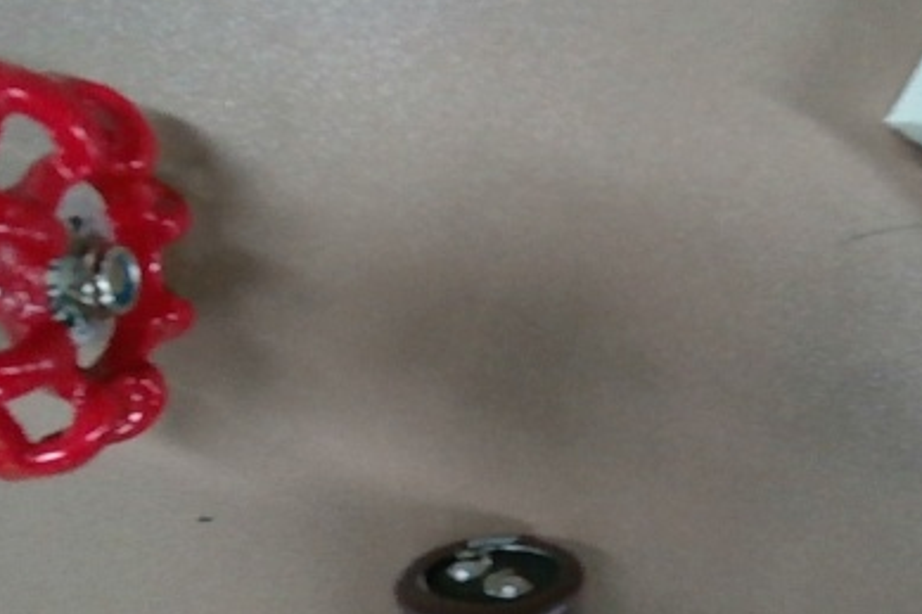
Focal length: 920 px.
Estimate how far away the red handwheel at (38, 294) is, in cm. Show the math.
Physical size: about 4.7 cm
Opposite edges: (32, 73), (43, 476)
Apparent size = sqrt((43 - 32)^2 + (476 - 73)^2) = 403 px
Depth = focal length * physical size / apparent size = 920 * 4.7 / 403 = 10.7 cm
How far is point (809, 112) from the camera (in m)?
0.143
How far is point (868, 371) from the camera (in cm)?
15.5
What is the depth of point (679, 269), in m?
0.148
